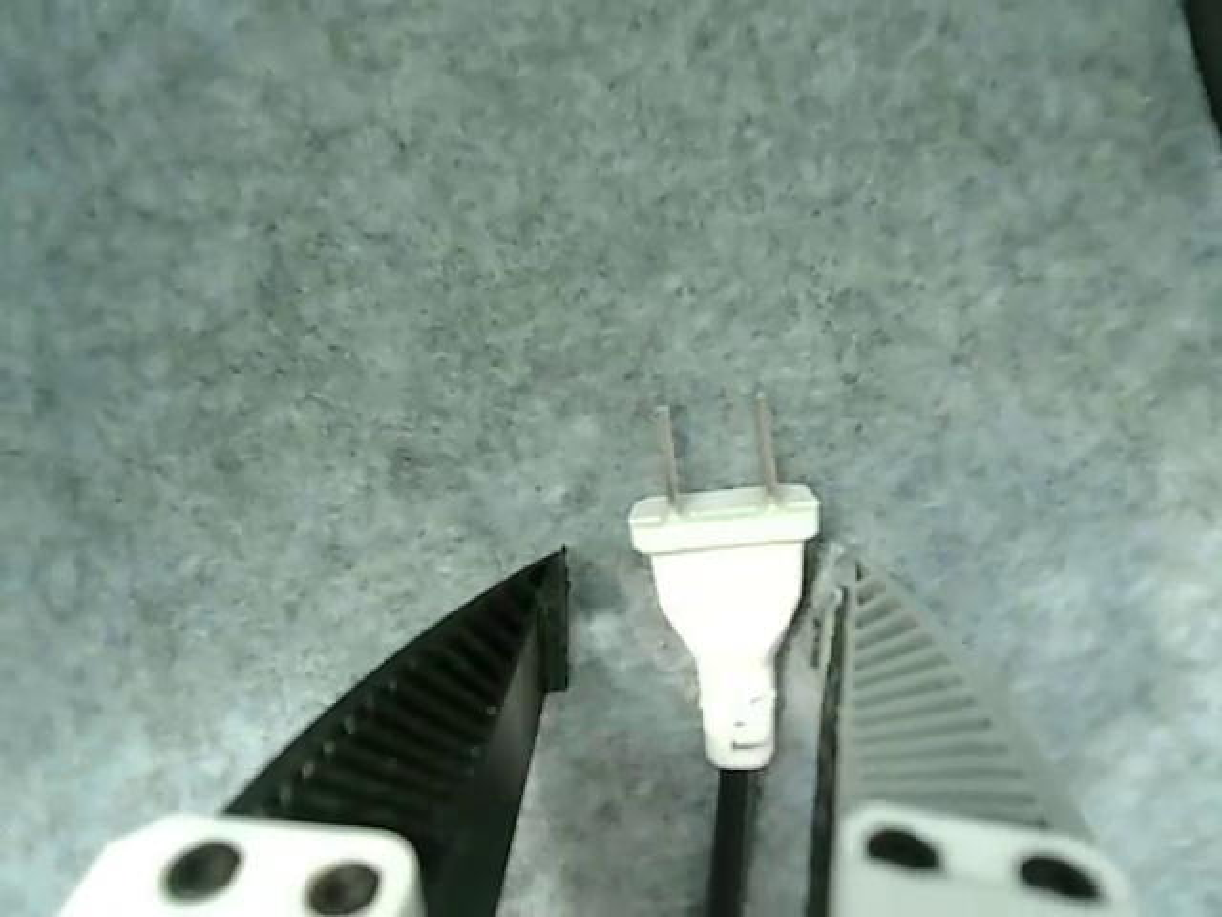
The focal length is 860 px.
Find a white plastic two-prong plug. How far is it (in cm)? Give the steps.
Position in the image: (728, 549)
Opposite edges: (651, 565), (801, 595)
Apparent span = √((801 − 651)² + (595 − 565)²) = 153 px
Real span ≈ 2.0 cm
Distance from the camera = focal length × real span / apparent span = 860 × 2.0 / 153 = 11.2 cm
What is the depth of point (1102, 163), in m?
0.101
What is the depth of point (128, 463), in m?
0.118
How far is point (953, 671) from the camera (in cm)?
10.0
